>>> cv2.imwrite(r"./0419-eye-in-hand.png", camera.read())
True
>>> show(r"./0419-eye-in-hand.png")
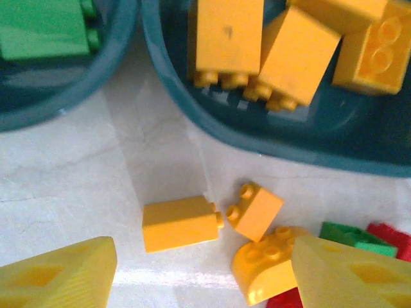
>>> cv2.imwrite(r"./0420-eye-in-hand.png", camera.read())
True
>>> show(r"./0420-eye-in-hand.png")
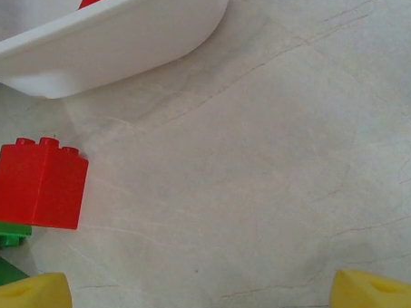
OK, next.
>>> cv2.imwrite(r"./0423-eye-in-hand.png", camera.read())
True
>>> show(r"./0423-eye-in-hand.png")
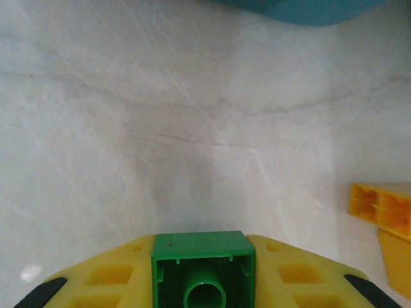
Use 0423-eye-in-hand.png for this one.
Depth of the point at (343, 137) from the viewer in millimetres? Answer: 115 mm
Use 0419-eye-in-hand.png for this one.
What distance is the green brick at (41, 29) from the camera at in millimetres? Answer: 116 mm
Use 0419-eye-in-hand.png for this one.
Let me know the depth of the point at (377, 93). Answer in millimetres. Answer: 157 mm
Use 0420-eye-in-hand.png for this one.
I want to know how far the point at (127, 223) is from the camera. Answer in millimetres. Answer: 177 mm
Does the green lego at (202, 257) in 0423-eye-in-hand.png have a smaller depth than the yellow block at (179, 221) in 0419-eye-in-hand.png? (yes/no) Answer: Yes
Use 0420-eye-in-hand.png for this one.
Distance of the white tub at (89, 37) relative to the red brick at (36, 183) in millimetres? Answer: 71 mm
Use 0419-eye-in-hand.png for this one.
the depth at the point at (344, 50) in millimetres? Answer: 152 mm
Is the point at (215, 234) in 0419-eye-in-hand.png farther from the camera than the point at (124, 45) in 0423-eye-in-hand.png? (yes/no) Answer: Yes
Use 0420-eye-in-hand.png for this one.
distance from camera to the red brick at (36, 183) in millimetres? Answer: 163 mm
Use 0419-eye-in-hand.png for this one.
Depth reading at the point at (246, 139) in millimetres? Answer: 92 mm
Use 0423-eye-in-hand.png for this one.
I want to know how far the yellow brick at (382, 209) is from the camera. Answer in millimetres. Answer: 100 mm
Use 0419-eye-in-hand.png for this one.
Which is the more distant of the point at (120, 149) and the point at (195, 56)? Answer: The point at (120, 149)
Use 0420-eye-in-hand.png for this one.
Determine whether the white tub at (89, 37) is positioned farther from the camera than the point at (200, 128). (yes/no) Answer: No
